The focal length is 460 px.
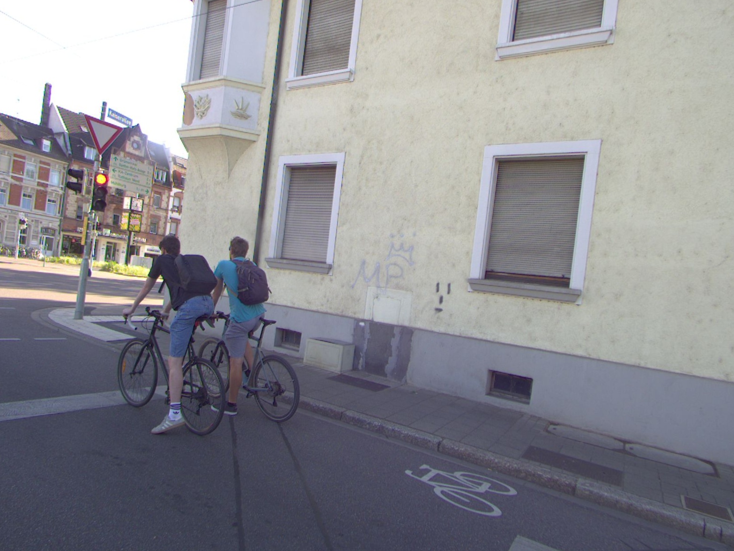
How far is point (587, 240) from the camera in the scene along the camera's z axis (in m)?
6.13

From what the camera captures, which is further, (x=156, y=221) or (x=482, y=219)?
(x=156, y=221)

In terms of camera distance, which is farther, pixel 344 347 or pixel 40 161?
pixel 40 161

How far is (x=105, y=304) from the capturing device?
47.0ft

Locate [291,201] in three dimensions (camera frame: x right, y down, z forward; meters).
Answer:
(-1.45, -1.37, 8.94)

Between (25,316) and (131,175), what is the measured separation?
370 cm

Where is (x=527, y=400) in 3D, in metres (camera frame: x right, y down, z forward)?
(3.05, 2.28, 8.78)

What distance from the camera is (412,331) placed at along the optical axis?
7200 mm

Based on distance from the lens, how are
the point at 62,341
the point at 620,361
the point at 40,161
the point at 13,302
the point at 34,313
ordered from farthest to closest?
the point at 40,161 > the point at 13,302 > the point at 34,313 > the point at 62,341 > the point at 620,361

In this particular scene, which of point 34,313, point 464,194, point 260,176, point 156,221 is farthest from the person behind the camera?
point 156,221

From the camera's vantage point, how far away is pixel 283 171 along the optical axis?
888 cm

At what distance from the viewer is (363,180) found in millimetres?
7946

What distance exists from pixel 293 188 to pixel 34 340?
503 cm

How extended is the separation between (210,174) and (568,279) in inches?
291

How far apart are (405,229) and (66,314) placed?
838 cm

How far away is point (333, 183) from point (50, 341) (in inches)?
215

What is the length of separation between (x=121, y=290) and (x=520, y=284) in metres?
18.4

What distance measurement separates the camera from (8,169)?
162 feet

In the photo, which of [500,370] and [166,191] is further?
[166,191]

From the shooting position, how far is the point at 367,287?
7.76 meters

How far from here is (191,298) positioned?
167 inches

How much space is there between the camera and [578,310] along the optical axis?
610 cm

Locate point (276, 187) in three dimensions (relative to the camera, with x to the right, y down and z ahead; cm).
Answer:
(-176, -164, 896)
